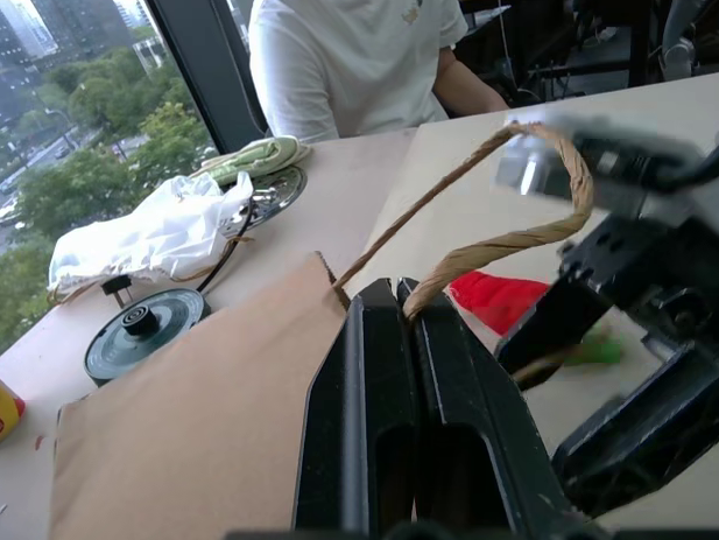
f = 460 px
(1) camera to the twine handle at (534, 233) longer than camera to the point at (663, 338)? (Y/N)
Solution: N.
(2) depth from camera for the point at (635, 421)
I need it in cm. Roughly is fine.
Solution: 13 cm.
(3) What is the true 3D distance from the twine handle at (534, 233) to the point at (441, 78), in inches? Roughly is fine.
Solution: 38 in.
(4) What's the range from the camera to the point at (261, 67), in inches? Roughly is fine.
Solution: 33 in.
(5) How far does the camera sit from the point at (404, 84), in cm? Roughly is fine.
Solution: 88 cm.
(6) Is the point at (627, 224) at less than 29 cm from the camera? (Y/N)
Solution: Y.
